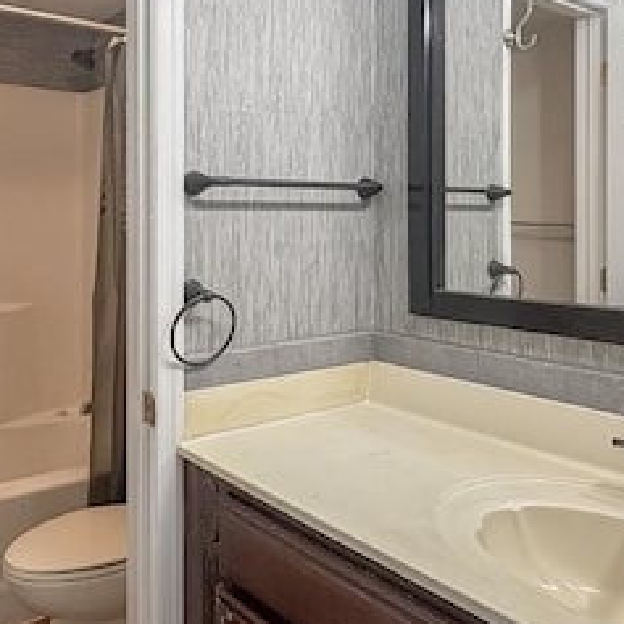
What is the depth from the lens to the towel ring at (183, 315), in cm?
143.7
